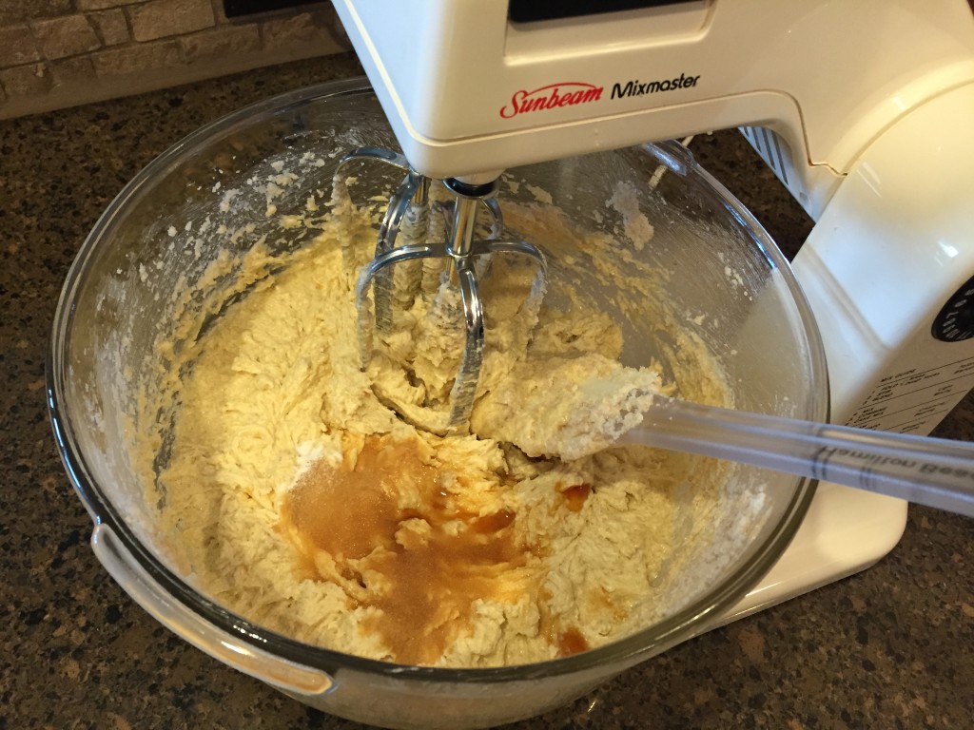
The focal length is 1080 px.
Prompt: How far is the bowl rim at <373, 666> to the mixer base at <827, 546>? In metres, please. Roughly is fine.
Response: Approx. 0.20m

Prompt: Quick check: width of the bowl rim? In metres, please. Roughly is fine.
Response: Approx. 0.23m

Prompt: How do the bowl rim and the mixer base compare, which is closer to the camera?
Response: The bowl rim

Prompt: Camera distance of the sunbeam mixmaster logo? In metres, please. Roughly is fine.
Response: Approx. 0.29m

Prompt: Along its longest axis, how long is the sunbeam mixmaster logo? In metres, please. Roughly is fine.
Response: Approx. 0.05m

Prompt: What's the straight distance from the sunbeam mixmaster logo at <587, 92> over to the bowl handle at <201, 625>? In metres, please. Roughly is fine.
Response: Approx. 0.19m

